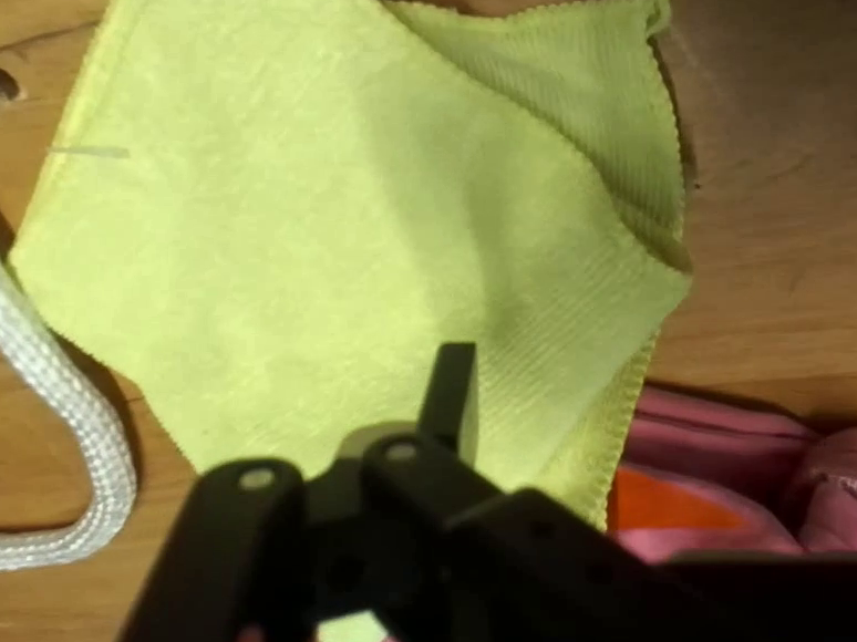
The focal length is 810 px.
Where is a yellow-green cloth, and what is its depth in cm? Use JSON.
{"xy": [308, 200], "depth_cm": 18.5}
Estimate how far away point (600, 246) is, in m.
0.169
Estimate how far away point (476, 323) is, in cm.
19.2
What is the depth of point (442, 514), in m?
0.100
